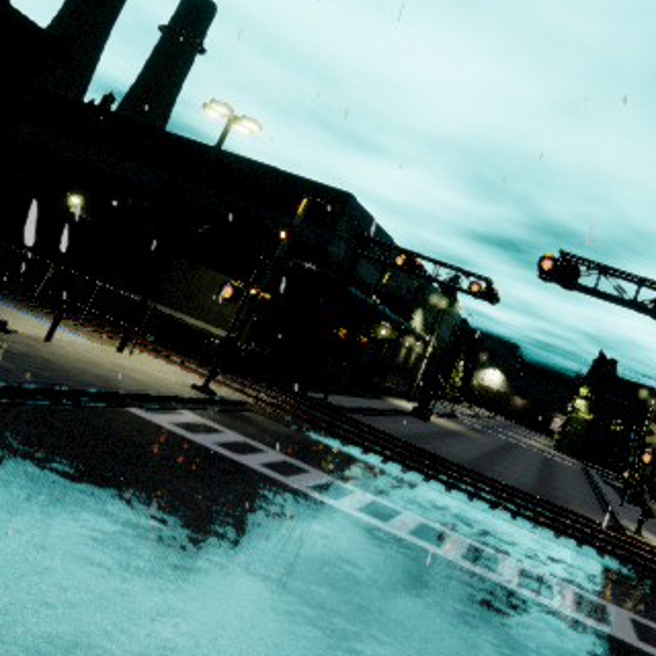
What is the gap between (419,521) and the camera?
18060 mm

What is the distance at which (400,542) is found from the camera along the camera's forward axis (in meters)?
15.5

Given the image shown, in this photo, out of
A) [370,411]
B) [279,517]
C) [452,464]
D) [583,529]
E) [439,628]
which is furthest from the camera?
[370,411]

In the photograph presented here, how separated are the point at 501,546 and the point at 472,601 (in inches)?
236

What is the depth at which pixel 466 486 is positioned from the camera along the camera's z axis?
25805mm

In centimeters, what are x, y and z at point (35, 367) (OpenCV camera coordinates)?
(-701, 87, 1836)

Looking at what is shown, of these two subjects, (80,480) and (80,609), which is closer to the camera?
(80,609)

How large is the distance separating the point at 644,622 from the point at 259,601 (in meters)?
11.2

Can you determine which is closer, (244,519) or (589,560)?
(244,519)

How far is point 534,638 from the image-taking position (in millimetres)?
12247

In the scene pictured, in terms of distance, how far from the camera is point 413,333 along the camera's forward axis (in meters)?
54.9

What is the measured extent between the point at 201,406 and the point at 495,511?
34.2ft

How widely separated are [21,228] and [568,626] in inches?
1314

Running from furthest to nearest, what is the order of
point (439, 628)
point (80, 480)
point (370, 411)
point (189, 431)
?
point (370, 411) → point (189, 431) → point (80, 480) → point (439, 628)

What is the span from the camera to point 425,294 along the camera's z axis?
59940mm

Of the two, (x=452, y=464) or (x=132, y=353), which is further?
(x=452, y=464)

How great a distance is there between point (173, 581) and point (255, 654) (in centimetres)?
175

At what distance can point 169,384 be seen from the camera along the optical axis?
76.4 feet

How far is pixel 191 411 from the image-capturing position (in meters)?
21.7

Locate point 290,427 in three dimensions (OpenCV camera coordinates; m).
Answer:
(-1.11, 3.56, 25.49)

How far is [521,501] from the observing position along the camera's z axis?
27.0 m

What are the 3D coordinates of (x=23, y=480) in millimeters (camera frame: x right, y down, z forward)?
(-4430, 2225, 11430)

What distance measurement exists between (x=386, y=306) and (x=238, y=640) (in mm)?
42679
